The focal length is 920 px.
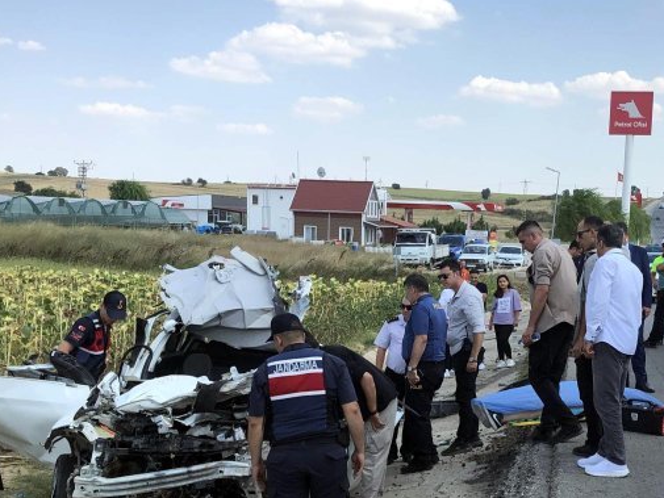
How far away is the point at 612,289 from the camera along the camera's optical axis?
22.3ft

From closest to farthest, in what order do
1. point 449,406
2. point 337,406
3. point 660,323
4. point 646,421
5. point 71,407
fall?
1. point 337,406
2. point 71,407
3. point 646,421
4. point 449,406
5. point 660,323

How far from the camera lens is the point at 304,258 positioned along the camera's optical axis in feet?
107

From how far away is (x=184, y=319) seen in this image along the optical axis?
23.8ft

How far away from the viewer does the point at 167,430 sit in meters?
5.91

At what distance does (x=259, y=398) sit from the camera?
17.8ft

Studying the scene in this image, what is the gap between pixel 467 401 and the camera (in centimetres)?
890

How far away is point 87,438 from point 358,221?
6652cm

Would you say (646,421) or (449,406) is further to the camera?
(449,406)

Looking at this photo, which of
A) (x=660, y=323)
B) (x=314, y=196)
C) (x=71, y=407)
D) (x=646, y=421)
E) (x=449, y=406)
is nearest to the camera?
(x=71, y=407)

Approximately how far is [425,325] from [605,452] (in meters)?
1.99

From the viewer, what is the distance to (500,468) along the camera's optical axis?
7.68 metres

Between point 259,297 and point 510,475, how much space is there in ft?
8.12

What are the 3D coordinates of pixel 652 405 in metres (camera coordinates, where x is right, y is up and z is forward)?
(2.95, -1.44, 8.16)

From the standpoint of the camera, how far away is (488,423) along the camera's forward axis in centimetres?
863

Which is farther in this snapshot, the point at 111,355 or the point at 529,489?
the point at 111,355

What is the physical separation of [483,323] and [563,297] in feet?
3.51

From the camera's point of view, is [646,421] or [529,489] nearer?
[529,489]

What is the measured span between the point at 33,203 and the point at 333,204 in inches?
1079

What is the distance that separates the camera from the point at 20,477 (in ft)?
27.0

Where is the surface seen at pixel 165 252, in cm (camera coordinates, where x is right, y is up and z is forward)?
(-596, -16, 3377)

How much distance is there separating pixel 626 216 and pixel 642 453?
4200cm

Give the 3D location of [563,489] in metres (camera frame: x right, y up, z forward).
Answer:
(1.66, -1.73, 6.40)
